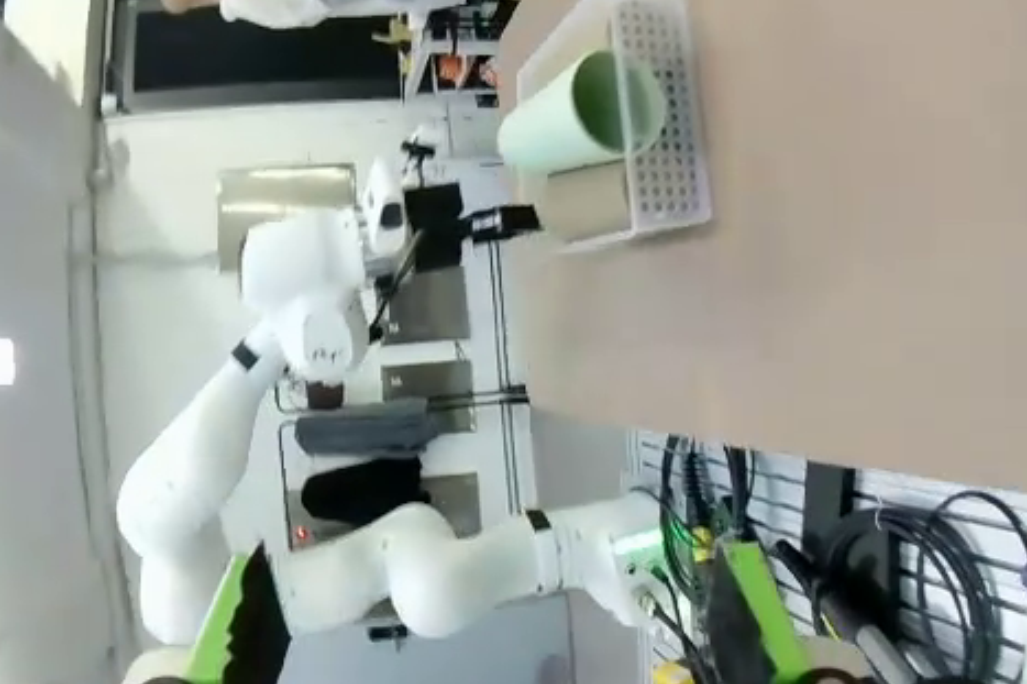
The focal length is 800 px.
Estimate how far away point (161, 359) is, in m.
4.135
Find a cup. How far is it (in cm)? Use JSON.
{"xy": [568, 126], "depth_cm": 59.9}
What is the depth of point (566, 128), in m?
0.602
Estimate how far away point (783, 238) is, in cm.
51.3
